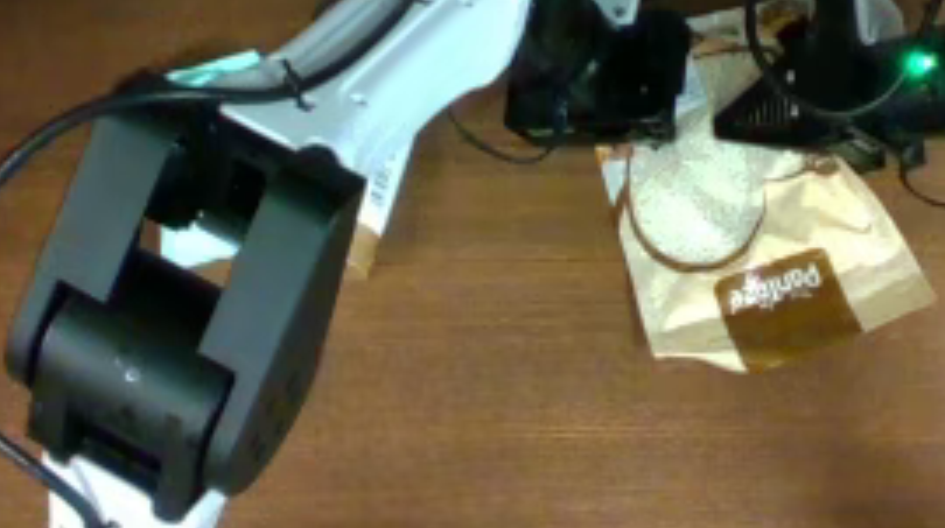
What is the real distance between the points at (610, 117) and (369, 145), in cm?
29.5
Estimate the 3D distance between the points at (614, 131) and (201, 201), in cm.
33.9
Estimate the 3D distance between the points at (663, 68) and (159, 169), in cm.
36.8
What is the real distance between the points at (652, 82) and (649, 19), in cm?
3.8
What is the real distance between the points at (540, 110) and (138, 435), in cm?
37.3
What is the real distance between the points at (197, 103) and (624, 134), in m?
0.363
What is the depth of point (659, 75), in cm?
83.8
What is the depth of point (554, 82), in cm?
81.5
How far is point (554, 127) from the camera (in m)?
0.861
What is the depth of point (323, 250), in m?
0.513
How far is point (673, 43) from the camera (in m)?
0.841
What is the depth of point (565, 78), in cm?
81.4
